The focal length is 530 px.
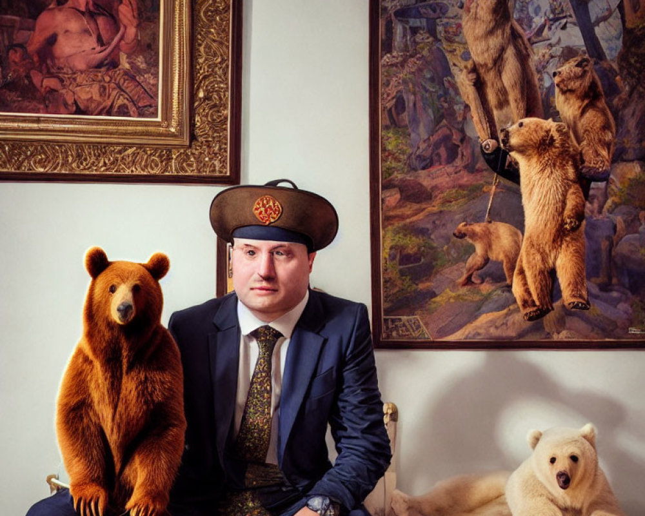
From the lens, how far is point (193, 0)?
2334mm

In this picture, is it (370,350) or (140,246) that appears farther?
(140,246)

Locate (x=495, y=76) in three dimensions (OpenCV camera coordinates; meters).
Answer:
(0.79, -0.83, 2.42)

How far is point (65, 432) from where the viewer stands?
4.01ft

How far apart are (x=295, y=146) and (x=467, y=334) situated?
1.13 meters

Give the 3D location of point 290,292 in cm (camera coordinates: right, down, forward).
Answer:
(-9, 10, 151)

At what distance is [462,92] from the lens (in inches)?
95.1

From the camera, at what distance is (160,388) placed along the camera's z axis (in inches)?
51.0

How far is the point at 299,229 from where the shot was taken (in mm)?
1509

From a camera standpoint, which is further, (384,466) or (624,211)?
(624,211)

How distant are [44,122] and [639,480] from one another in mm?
3027

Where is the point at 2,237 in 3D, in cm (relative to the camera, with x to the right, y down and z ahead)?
(-134, -8, 221)

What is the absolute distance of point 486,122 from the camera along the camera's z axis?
2408mm

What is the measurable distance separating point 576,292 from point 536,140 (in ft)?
2.33

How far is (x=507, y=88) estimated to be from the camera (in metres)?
2.42

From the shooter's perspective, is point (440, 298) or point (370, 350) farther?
point (440, 298)

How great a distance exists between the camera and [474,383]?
2350 mm

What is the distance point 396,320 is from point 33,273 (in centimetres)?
156

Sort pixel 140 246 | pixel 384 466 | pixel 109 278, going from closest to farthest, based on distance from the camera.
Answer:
pixel 109 278, pixel 384 466, pixel 140 246

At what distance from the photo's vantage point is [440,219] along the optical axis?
7.82ft

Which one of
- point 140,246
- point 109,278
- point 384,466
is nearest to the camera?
point 109,278

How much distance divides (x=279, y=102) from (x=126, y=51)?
694 millimetres

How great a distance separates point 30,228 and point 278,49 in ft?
4.32
